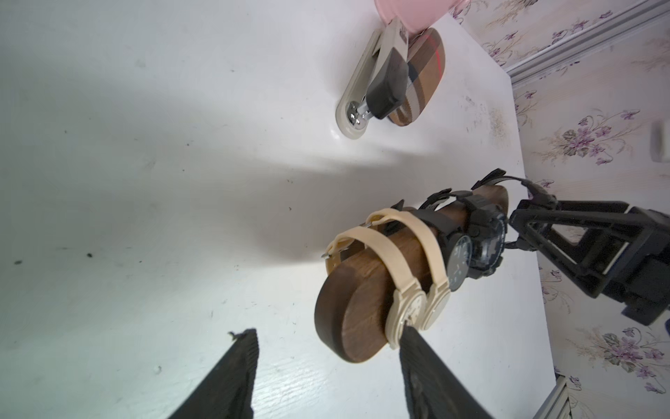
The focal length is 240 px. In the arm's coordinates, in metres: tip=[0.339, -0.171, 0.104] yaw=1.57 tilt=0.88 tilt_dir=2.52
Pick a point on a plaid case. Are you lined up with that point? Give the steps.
Plaid case: at (426, 50)
Where the gripper would land if it went straight down: (328, 338)
Error right in the image ≈ 0.178 m
Error up in the image ≈ 0.264 m
Image right, in the arm's axes = (cos(yaw), sin(yaw)) = (cos(1.57), sin(1.57)) = (0.001, 1.000)
Image up, in the arm's axes = (-sin(yaw), cos(yaw)) = (-1.000, 0.001)
Move = error right · image right + error up · image up = 0.178 · (0.001, 1.000) + 0.264 · (-1.000, 0.001) = (-0.264, 0.178) m
New position = tip + move = (0.339, -0.171) + (-0.264, 0.178) = (0.075, 0.007) m
Length of the move = √((-0.264)² + 0.178²) = 0.318 m
Lined up (within 0.02 m)? 0.318 ≥ 0.02, so no
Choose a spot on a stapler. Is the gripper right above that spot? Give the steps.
Stapler: at (373, 96)
Where the gripper would land if it went straight down: (328, 338)
Error right in the image ≈ 0.077 m
Error up in the image ≈ 0.160 m
Image right, in the arm's axes = (cos(yaw), sin(yaw)) = (cos(1.57), sin(1.57)) = (0.001, 1.000)
Image up, in the arm's axes = (-sin(yaw), cos(yaw)) = (-1.000, 0.001)
Move = error right · image right + error up · image up = 0.077 · (0.001, 1.000) + 0.160 · (-1.000, 0.001) = (-0.160, 0.077) m
New position = tip + move = (0.339, -0.171) + (-0.160, 0.077) = (0.179, -0.094) m
Length of the move = √((-0.160)² + 0.077²) = 0.178 m
Lined up (within 0.02 m)? 0.178 ≥ 0.02, so no
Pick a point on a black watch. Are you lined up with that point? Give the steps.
Black watch: at (487, 219)
Where the gripper would land if it went straight down: (328, 338)
Error right in the image ≈ 0.148 m
Error up in the image ≈ 0.058 m
Image right, in the arm's axes = (cos(yaw), sin(yaw)) = (cos(1.57), sin(1.57)) = (0.001, 1.000)
Image up, in the arm's axes = (-sin(yaw), cos(yaw)) = (-1.000, 0.001)
Move = error right · image right + error up · image up = 0.148 · (0.001, 1.000) + 0.058 · (-1.000, 0.001) = (-0.058, 0.148) m
New position = tip + move = (0.339, -0.171) + (-0.058, 0.148) = (0.281, -0.023) m
Length of the move = √((-0.058)² + 0.148²) = 0.159 m
Lined up (within 0.02 m)? 0.159 ≥ 0.02, so no
